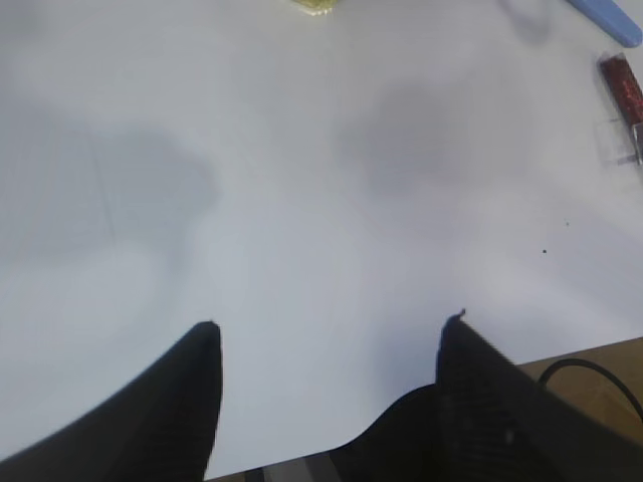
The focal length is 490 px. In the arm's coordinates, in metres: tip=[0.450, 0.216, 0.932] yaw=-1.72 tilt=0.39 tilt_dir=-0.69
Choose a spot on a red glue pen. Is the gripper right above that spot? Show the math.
Red glue pen: pixel (623, 86)
Where the gripper would land: (264, 268)
Error right in the image ≈ 0.227 m
Error up in the image ≈ 0.116 m
Image right, in the arm's axes = (cos(yaw), sin(yaw)) = (cos(-1.72), sin(-1.72)) = (-0.149, -0.989)
Image up, in the arm's axes = (-sin(yaw), cos(yaw)) = (0.989, -0.149)
Move = error right × image right + error up × image up = 0.227 × (-0.149, -0.989) + 0.116 × (0.989, -0.149) = (0.081, -0.242) m
Target = tip + move = (0.450, 0.216) + (0.081, -0.242) = (0.531, -0.026) m
Distance to move = √(0.081² + (-0.242)²) = 0.255 m
Lined up (within 0.02 m)? 0.255 ≥ 0.02, so no
